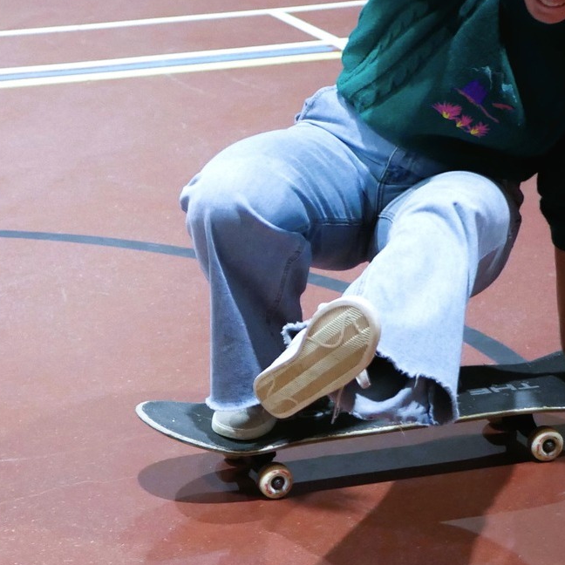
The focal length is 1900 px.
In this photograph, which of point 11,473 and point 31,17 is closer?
point 11,473

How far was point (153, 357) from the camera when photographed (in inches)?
176

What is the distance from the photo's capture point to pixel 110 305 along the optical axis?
4.76 meters

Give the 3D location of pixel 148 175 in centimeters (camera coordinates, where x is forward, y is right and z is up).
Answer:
(561, -40, 32)

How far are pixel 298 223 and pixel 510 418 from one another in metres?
0.73

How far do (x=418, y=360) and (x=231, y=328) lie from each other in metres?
0.49

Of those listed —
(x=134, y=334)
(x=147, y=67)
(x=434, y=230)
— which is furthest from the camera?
(x=147, y=67)

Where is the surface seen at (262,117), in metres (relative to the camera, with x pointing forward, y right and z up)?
(6.09, -0.07, 0.53)

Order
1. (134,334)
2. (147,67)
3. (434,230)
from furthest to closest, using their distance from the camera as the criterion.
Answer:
(147,67) > (134,334) > (434,230)

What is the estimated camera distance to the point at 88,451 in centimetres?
405

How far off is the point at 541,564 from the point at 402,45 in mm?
1026

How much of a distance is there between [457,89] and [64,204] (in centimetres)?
197

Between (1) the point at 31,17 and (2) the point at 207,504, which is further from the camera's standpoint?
(1) the point at 31,17

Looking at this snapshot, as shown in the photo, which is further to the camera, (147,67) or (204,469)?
(147,67)

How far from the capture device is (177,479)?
156 inches

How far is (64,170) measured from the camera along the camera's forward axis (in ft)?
18.6

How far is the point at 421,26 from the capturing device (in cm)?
370

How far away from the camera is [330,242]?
3.77 m

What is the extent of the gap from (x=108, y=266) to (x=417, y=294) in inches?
68.8

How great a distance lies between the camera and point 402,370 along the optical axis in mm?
3330

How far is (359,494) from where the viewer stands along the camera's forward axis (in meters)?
3.91

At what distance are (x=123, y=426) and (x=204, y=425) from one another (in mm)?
321

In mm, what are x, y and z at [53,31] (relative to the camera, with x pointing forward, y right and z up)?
(7177, -872, 953)
